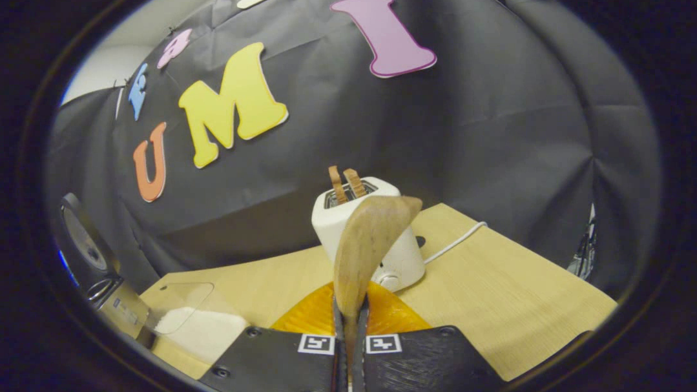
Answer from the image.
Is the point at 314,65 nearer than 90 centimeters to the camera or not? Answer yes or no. Yes.
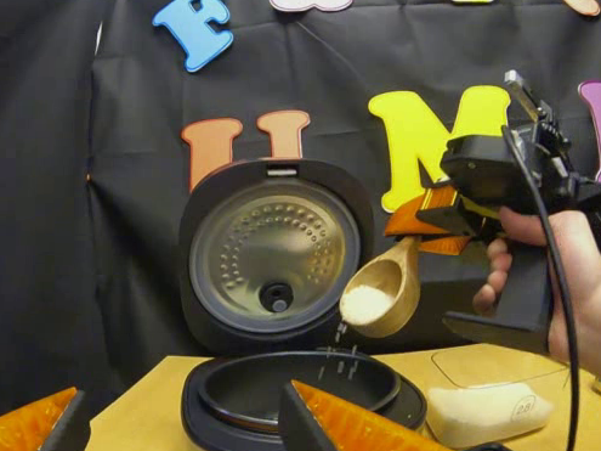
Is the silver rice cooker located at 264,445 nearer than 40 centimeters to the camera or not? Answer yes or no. Yes.
